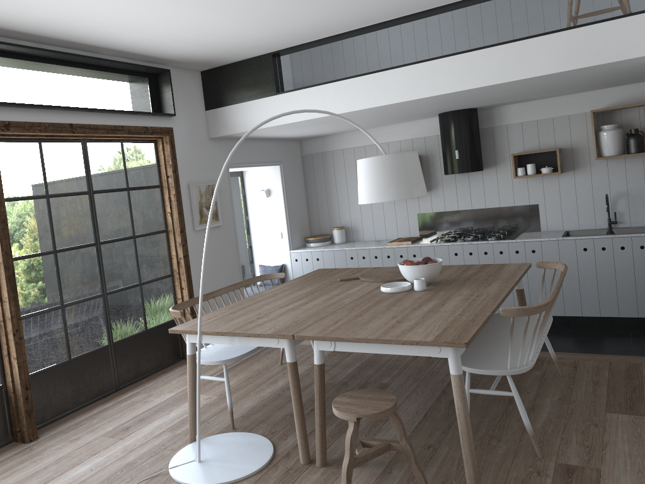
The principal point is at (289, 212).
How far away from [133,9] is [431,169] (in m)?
4.02

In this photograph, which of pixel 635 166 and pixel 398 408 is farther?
pixel 635 166

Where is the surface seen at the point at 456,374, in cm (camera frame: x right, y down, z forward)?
(80, 77, 266)

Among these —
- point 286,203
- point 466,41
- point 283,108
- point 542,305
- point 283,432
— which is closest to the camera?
point 542,305

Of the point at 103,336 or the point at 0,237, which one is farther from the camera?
the point at 103,336

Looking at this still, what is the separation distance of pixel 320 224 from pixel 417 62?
125 inches

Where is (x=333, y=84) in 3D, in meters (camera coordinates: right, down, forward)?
(0.38, -1.14, 5.00)

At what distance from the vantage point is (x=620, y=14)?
3902 mm

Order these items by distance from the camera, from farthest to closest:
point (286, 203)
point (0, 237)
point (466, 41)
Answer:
point (286, 203) → point (466, 41) → point (0, 237)

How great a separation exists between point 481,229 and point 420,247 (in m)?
0.79

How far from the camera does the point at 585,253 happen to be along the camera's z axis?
5.29 m

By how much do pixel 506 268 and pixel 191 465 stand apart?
8.63 ft

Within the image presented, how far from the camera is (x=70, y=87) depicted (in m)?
4.54

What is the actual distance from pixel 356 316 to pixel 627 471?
4.96ft

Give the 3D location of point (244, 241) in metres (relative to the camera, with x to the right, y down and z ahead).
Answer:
(-0.60, 0.38, 7.19)

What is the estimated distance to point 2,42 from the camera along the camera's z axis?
3871 mm

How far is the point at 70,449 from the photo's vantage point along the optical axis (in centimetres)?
370

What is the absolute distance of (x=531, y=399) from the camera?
3.61 m

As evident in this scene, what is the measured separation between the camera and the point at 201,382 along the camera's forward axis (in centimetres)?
470

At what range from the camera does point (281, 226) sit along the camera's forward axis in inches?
277

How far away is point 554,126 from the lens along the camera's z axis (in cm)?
583

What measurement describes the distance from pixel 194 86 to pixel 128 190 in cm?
137
